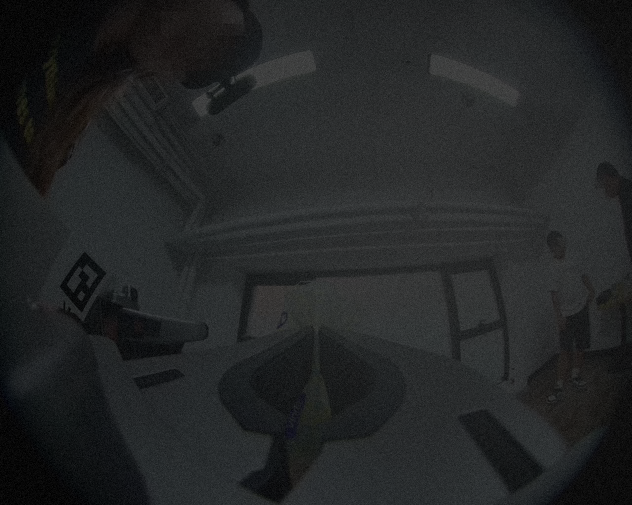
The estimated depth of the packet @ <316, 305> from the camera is 0.1 m.
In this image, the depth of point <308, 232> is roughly 1.4 m.
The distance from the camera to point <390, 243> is 1.5 m.
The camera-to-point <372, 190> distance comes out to 1.8 m.
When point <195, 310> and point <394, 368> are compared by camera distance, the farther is point <195, 310>.
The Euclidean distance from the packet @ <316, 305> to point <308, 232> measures 1.3 m.
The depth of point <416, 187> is 1.7 m.
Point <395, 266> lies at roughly 1.7 m from the camera.
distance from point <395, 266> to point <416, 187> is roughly 1.1 m
